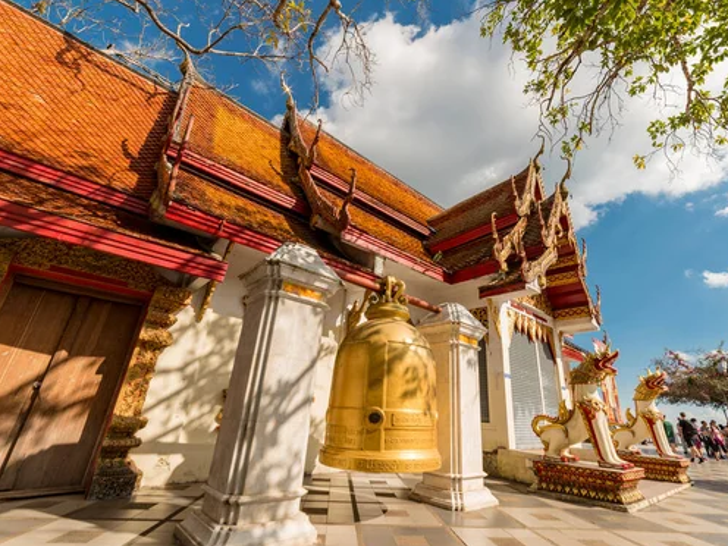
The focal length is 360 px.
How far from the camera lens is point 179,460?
4.83 meters

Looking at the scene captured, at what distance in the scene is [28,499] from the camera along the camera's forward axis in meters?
3.93

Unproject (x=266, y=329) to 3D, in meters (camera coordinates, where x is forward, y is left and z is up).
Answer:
(2.86, 0.75, -0.44)

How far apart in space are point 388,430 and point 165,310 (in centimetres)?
373

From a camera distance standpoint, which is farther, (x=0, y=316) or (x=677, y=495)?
(x=677, y=495)

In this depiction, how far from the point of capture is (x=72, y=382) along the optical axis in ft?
14.6

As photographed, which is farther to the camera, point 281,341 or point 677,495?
point 677,495

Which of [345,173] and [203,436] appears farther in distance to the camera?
[345,173]

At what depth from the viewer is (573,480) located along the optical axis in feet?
16.1

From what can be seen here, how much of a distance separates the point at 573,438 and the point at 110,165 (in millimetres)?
7761

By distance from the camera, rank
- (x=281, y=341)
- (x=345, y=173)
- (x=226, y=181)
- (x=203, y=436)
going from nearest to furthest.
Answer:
(x=281, y=341) < (x=203, y=436) < (x=226, y=181) < (x=345, y=173)

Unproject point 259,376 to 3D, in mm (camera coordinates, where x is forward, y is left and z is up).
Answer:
(2755, 772, -779)

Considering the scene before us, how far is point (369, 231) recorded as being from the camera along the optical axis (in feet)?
22.2

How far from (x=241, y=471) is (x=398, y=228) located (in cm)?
661

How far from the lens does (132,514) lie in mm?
3507

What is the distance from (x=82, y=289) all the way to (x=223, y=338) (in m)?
1.75

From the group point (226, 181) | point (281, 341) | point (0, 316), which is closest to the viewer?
point (281, 341)

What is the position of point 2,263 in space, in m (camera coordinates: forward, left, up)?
(4.11, 3.81, 0.10)

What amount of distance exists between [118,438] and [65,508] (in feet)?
2.38

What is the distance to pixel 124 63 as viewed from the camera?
729 centimetres

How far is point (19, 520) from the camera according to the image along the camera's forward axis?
328 centimetres

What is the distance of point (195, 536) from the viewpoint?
2.56 metres

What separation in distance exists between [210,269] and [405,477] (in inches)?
174
